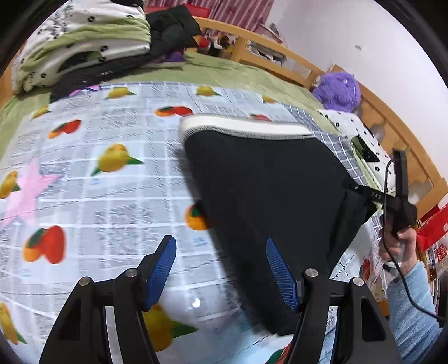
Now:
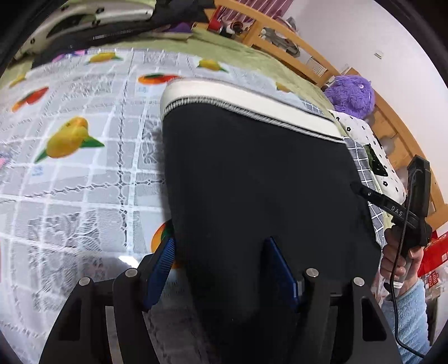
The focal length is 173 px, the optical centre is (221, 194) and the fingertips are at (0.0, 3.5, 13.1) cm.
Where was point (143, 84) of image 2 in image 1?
[160, 116]
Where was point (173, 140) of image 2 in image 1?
[194, 159]
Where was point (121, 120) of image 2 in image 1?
[151, 144]
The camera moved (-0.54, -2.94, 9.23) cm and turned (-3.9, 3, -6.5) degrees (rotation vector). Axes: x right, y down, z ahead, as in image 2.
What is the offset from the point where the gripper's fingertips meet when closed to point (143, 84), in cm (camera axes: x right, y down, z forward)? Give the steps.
In image 1: (160, 116)
Lens distortion: too large to triangulate
Depth by eye ≈ 19.6 cm
Right of the camera ≈ -11.4 cm
Down from the camera ≈ -16.2 cm
Offset = (right, down, depth) − fingertips = (-11.4, -16.2, 19.6) − (0.0, 3.5, 13.1) = (-11.4, -19.7, 6.5) cm
Would closing now pinch that exact spot? no
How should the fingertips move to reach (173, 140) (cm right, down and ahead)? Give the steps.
In image 1: (194, 159)
Lens distortion: too large to triangulate
Depth by eye ≈ 11.9 cm
Right of the camera ≈ -3.5 cm
Down from the camera ≈ -4.0 cm
Offset = (right, down, depth) − fingertips = (-3.5, -4.0, 11.9) − (0.0, 3.5, 13.1) = (-3.5, -7.5, -1.2) cm
Would closing now pinch that exact spot? no
